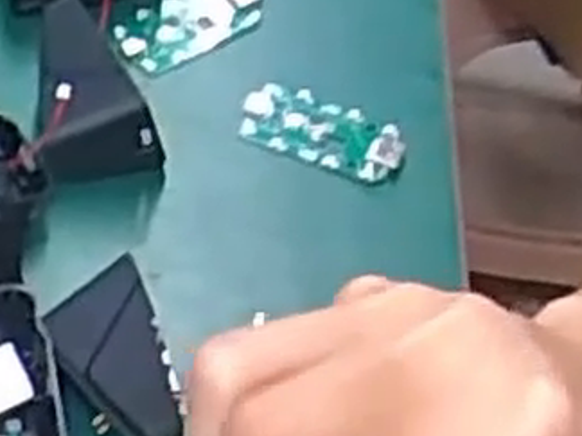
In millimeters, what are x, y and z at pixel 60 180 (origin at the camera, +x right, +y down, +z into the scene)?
(-86, -14, 497)

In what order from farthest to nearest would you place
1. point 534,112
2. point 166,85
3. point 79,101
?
point 534,112
point 166,85
point 79,101

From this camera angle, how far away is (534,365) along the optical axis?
0.24 m

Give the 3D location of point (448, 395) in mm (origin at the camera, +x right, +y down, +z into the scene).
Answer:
(28, 31, 237)

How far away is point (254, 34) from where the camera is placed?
1.835ft

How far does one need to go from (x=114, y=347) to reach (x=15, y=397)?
0.04 m

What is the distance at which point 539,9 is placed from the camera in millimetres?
963

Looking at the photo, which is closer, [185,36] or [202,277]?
[202,277]

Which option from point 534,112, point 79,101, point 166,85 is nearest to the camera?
point 79,101

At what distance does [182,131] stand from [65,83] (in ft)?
0.18

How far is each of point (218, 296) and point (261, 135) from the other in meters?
0.08

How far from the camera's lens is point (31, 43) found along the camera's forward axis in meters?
0.55

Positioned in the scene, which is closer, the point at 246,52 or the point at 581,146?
the point at 246,52

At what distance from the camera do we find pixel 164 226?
19.50 inches

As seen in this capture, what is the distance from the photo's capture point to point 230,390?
239 millimetres

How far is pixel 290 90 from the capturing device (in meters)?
0.54

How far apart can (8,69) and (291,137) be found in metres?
0.12

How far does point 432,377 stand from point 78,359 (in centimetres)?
20.6

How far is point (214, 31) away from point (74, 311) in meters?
0.17

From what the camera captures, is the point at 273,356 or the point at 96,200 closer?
the point at 273,356

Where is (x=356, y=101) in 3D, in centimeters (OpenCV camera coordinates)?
(2.6, -4.7, 54.4)

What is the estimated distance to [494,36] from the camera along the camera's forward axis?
110.5 cm

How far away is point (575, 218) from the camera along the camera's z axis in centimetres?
159.3
